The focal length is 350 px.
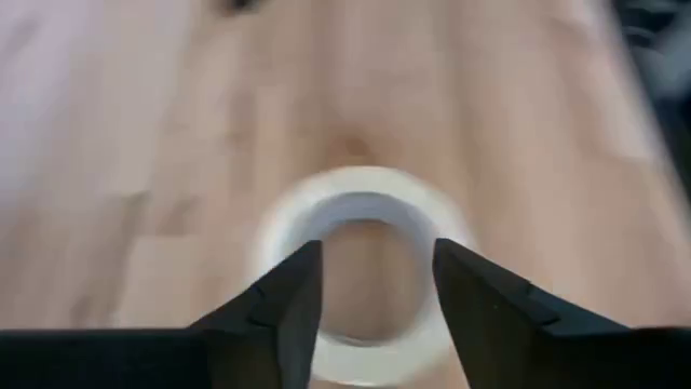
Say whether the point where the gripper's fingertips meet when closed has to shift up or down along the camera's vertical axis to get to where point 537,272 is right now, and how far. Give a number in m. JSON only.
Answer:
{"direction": "down", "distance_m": 0.028}

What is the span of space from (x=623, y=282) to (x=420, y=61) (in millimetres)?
211

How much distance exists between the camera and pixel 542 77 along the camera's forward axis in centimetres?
27.8

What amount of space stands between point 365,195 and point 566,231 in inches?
5.30

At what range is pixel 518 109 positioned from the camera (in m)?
0.266

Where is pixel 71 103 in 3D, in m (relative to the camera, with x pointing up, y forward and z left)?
(0.076, 0.277, 0.222)

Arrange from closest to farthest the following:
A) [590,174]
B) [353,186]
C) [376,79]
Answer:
[353,186] < [590,174] < [376,79]

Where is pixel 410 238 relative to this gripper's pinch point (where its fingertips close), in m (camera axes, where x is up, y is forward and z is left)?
(-0.007, 0.117, -0.030)

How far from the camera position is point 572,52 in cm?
28.7

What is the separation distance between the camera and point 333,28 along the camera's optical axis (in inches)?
11.99

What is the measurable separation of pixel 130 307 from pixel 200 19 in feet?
0.814

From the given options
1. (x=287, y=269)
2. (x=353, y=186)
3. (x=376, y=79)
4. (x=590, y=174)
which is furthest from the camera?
(x=376, y=79)

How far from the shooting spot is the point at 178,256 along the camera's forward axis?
0.737ft

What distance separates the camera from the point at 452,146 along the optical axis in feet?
0.832

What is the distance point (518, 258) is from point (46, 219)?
1.034 feet

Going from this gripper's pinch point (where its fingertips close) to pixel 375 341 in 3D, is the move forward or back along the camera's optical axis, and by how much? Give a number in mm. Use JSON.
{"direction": "forward", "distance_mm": 92}

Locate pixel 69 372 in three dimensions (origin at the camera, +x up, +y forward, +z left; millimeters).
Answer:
(-18, 36, 29)

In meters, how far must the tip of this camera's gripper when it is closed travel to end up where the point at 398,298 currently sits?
0.112

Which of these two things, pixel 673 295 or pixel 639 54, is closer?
pixel 673 295

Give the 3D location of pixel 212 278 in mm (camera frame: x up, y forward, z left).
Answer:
(-50, 219, 85)

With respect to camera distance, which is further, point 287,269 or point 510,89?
point 510,89

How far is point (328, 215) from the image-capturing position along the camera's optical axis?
223 mm

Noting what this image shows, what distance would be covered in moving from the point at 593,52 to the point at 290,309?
1.111 ft

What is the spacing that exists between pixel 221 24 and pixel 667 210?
372 mm

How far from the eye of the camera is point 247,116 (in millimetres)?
269

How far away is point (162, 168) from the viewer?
0.251 metres

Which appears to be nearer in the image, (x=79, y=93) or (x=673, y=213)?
(x=673, y=213)
